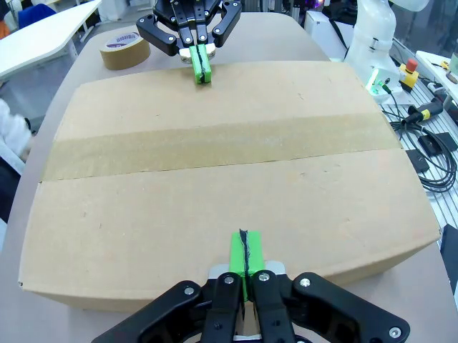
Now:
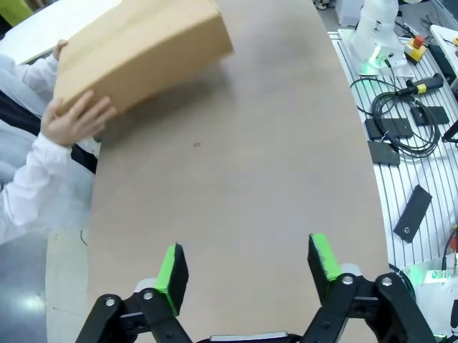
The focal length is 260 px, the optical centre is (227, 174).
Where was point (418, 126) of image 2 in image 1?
[430, 157]
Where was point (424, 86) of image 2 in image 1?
[427, 111]
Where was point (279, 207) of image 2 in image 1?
hidden
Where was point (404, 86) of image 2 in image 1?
[406, 115]
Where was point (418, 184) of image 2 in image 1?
[446, 224]
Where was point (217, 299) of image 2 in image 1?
out of view
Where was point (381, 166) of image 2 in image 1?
hidden
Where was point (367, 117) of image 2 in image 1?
hidden
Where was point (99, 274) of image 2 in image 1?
out of view
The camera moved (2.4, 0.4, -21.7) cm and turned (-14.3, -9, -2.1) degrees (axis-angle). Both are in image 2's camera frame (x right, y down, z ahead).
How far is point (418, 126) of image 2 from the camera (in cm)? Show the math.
In image 1: (430, 157)
Lens distortion: too large to triangulate
Estimated depth ≈ 62.8 cm
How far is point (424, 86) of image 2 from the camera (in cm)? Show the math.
In image 1: (427, 111)
Lens distortion: too large to triangulate
Estimated depth ≈ 62.9 cm
